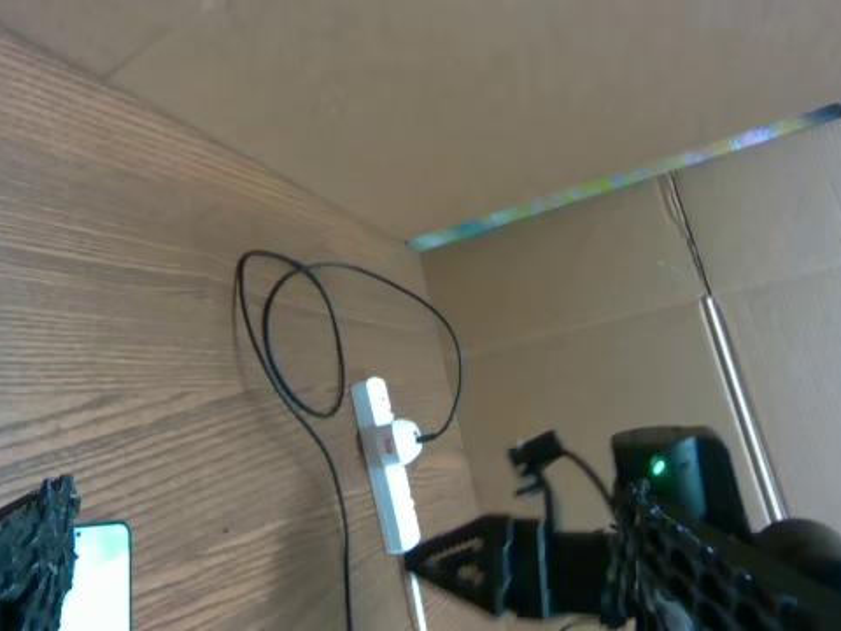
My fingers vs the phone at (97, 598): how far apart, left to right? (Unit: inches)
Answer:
5.7 inches to the left, approximately.
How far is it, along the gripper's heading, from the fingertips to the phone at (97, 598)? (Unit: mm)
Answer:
Around 150 millimetres to go.
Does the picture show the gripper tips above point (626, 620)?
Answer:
Yes.
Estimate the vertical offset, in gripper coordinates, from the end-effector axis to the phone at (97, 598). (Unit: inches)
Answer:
It's 8.6 inches down.
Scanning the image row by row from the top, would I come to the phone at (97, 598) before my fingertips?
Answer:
No.
